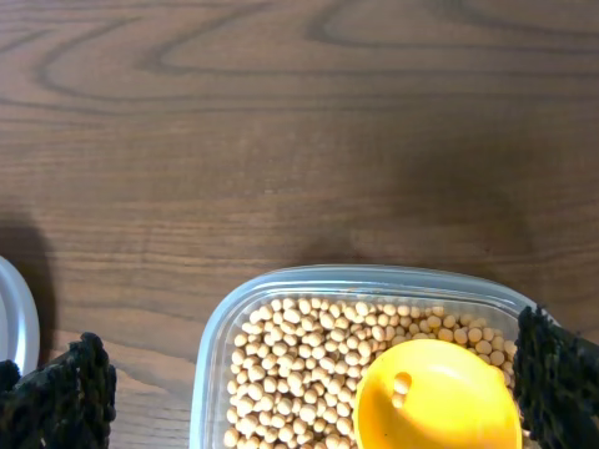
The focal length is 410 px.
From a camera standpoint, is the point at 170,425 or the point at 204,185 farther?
the point at 204,185

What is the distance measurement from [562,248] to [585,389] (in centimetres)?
19.1

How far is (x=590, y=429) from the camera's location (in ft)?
0.207

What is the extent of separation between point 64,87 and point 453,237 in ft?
1.076

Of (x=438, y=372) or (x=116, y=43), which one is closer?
(x=438, y=372)

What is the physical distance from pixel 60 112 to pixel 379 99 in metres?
0.258

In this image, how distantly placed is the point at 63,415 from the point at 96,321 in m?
0.225

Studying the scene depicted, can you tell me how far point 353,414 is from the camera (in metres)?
0.189

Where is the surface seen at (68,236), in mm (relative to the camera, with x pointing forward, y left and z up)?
(302, 173, -9)

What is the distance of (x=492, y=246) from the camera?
239 mm

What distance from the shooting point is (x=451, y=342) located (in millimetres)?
183

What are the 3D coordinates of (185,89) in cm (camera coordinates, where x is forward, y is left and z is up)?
(31.1, 8.8, 10.4)

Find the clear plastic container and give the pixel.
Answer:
(217,337)

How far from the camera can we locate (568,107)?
250 mm

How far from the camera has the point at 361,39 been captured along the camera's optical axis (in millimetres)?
290

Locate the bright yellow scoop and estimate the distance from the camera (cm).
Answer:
(436, 399), 18.0 cm

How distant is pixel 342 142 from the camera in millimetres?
274

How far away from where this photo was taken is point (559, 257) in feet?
0.755

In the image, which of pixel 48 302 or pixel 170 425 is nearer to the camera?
pixel 170 425
